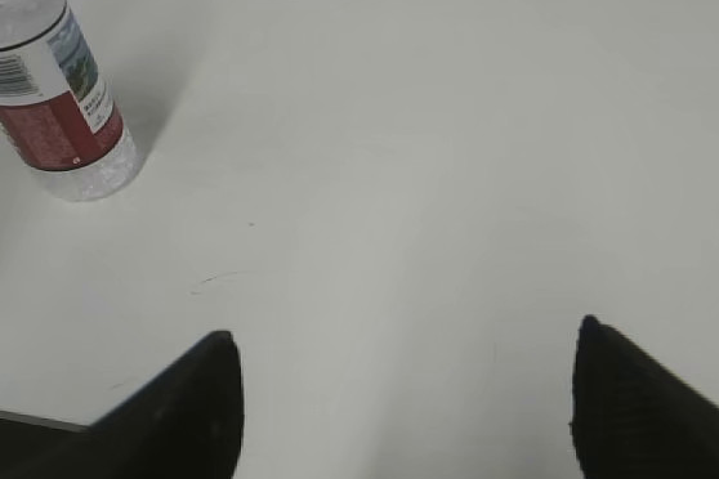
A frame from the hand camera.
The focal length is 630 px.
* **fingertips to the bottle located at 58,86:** 0.314 m
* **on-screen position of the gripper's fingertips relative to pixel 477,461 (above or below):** above
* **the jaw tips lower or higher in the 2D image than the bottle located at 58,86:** lower
